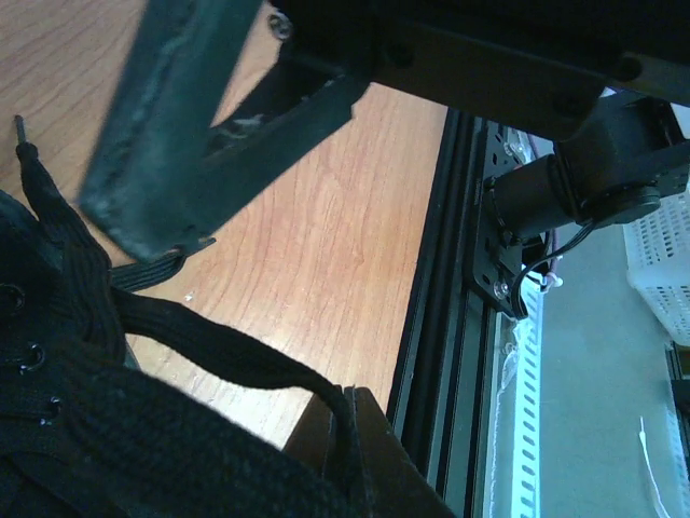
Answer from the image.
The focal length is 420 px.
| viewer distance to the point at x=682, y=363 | 67.6 cm. |
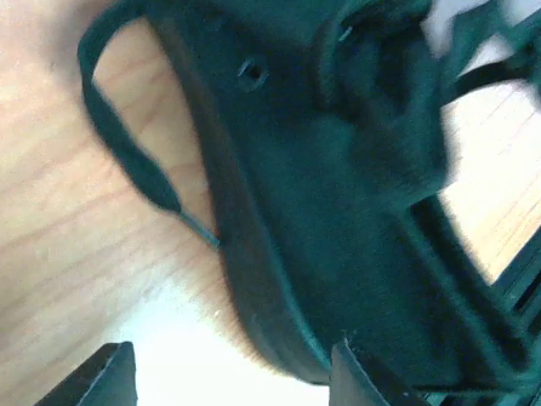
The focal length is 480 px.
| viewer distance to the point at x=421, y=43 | 12.5 cm. |
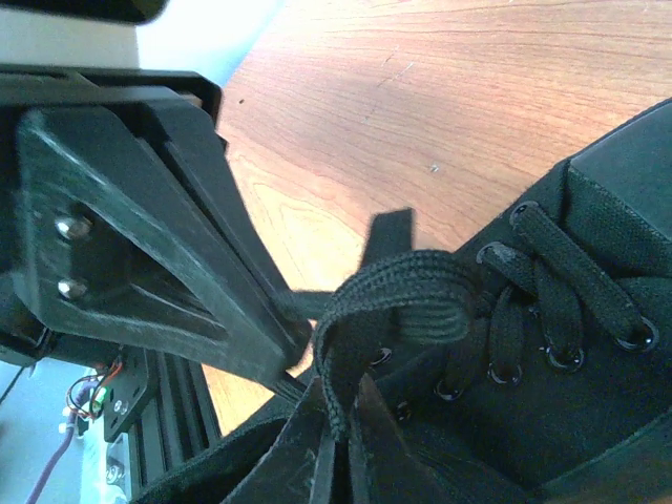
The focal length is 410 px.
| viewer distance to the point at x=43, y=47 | 10.7 cm. |
